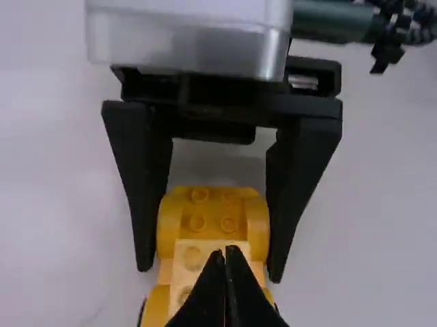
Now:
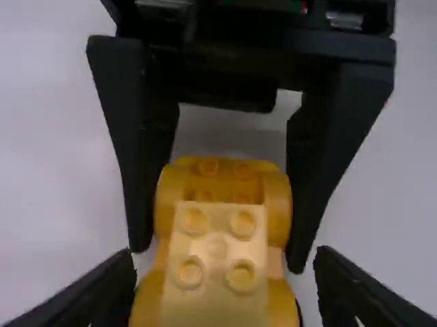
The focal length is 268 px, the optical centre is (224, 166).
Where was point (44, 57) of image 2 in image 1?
[50, 94]
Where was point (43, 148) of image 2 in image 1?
[53, 178]
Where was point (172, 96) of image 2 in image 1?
[167, 135]
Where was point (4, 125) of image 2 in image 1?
[17, 158]
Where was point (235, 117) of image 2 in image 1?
[221, 146]
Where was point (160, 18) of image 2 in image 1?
[158, 79]
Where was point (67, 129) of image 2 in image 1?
[74, 160]
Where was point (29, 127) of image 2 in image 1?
[40, 159]
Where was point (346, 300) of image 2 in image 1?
on the gripper
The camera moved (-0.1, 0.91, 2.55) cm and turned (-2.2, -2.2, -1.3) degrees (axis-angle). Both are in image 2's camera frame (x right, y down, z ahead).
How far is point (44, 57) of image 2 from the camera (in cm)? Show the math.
Same point in image 1: (50, 94)
Lens distortion: small
Corrected for the turn = (50, 94) rotated by (2.2, 2.2, 1.3) degrees = (64, 81)
Shift in y = 81 - 57 = 24 px
Pixels from centre = 81 - 166 = -85 px
Depth = (focal length * move down - pixels from centre * move ahead) / shift = (268 * 0.91 - (-85) * 2.55) / 24 = (243.88 - (-216.75)) / 24 = 460.63 / 24 = 19.2 cm
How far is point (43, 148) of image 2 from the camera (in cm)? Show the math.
Same point in image 1: (53, 178)
Lens distortion: small
Corrected for the turn = (53, 178) rotated by (2.2, 2.2, 1.3) degrees = (67, 164)
Shift in x = 67 - 43 = 24 px
Pixels from centre = 67 - 224 = -157 px
Depth = (focal length * move right - pixels from centre * move ahead) / shift = (268 * (-0.1) - (-157) * 2.55) / 24 = (-26.8 - (-400.35)) / 24 = 373.55 / 24 = 15.6 cm
